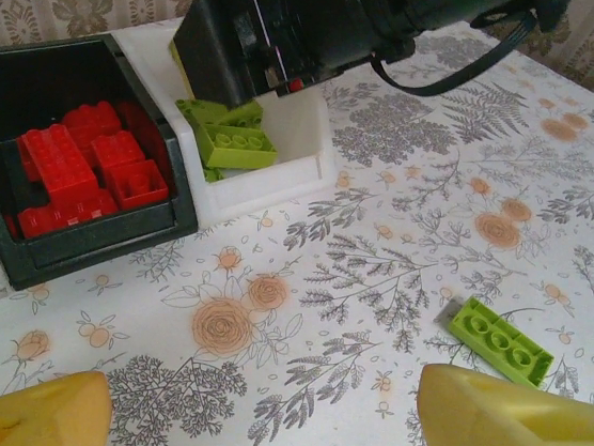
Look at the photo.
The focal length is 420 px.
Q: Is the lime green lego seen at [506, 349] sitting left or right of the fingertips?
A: Right
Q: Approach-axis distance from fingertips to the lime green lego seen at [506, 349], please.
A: 14.9 cm
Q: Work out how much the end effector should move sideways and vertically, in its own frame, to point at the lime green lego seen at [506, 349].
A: Right: 16.7 cm, then down: 11.8 cm
